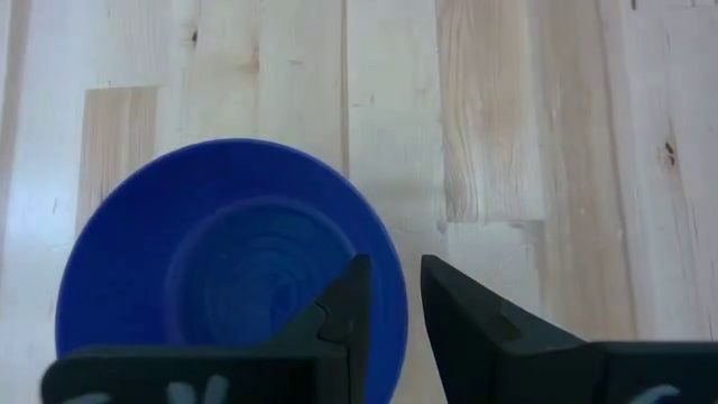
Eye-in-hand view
Q: Estimate how far from the lens the point at [484, 271] is.
A. 8.5 cm
B. 16.0 cm
A: B
Q: Which one is closer to the lens, the point at [359, 299] or the point at [670, 125], in this image?
A. the point at [670, 125]
B. the point at [359, 299]
A: B
Q: Guess how far the point at [162, 97] is from the lens.
A. 18.0 cm
B. 26.9 cm
A: A
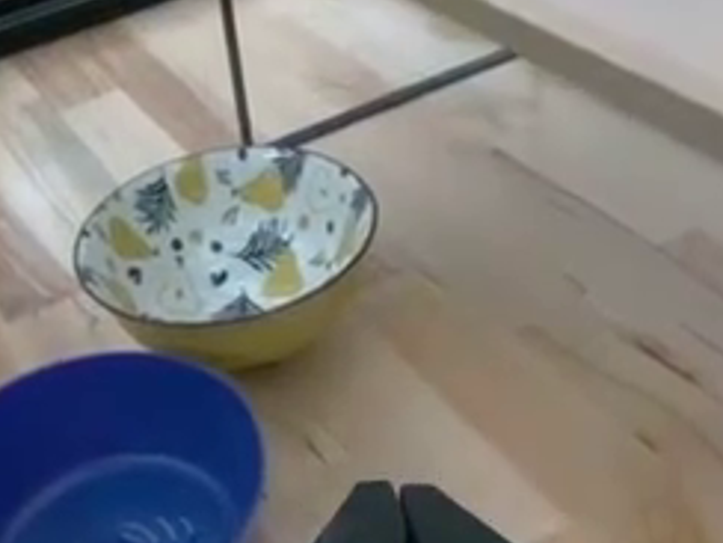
Q: Estimate how far from the lens the point at [114, 274] is.
A. 68.3 cm
B. 39.7 cm
A: B
Q: Which one is closer to the lens, the point at [294, 152] or the point at [111, 499], in this image?
A. the point at [294, 152]
B. the point at [111, 499]
A: B
Q: Guess how far the point at [256, 425] is from the lens.
A. 31.0 cm
B. 57.4 cm
A: A
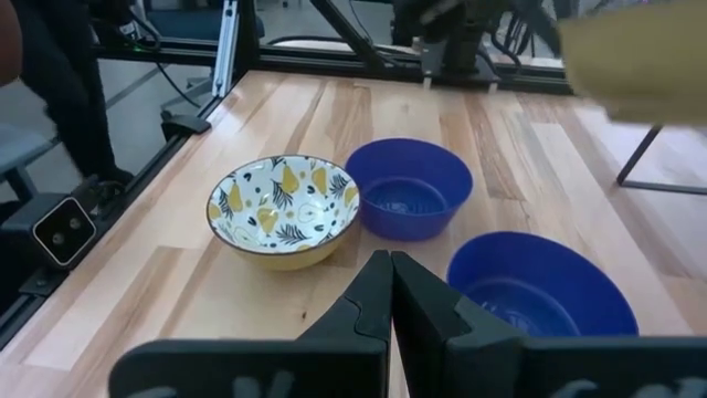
Q: Estimate how far from the lens the point at [87, 210] is.
A. 9.3 cm
B. 16.9 cm
C. 30.7 cm
A: C
Q: Which one is closer to the lens, the point at [456, 255] or the point at [445, 178], in this image?
A. the point at [456, 255]
B. the point at [445, 178]
A: A
Q: Guess how far the point at [263, 306] is from the lens.
A. 68.6 cm
B. 43.4 cm
C. 17.4 cm
D. 27.5 cm
A: D
